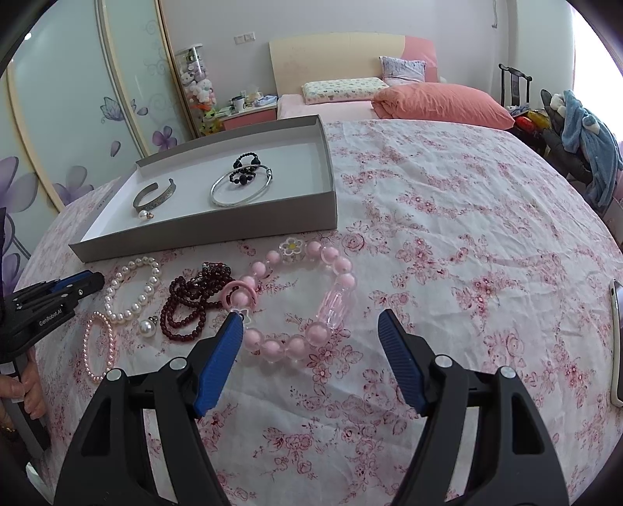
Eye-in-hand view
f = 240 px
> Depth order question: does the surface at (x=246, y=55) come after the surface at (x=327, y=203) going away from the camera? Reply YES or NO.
YES
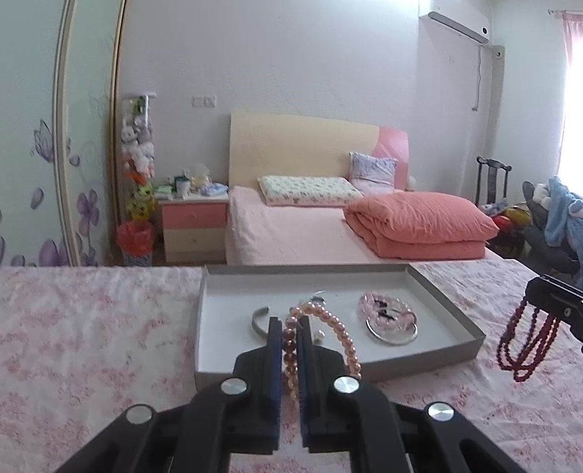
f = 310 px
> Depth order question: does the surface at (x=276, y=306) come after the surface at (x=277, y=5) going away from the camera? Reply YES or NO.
NO
